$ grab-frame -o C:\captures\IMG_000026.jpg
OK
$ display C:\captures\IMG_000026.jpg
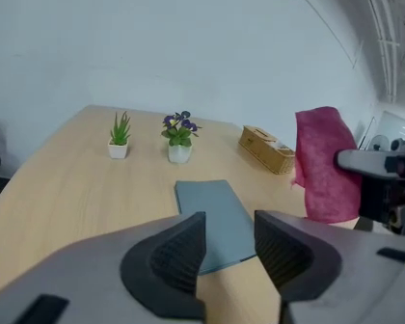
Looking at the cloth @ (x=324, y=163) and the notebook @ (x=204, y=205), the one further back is the notebook.
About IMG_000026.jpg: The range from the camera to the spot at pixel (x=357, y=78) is 1401 mm.
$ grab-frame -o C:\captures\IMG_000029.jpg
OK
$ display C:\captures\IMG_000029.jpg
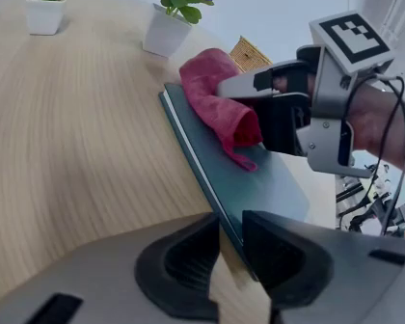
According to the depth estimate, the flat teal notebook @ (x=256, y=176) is 161 mm from the camera.
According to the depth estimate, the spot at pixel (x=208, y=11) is 587 mm from the camera.
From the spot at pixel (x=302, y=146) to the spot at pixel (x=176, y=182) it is 114 mm.
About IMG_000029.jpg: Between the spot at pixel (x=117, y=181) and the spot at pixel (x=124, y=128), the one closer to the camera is the spot at pixel (x=117, y=181).
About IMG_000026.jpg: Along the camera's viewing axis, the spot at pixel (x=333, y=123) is 138 mm out.
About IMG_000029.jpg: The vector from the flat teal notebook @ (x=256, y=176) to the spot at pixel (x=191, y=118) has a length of 99 mm.
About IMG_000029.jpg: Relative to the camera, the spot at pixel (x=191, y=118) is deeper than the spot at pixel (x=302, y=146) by 47 mm.
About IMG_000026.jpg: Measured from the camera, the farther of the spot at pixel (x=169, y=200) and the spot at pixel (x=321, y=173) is the spot at pixel (x=169, y=200).
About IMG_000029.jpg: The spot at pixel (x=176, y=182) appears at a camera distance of 122 mm.
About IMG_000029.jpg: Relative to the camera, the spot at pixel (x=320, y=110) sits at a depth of 86 mm.
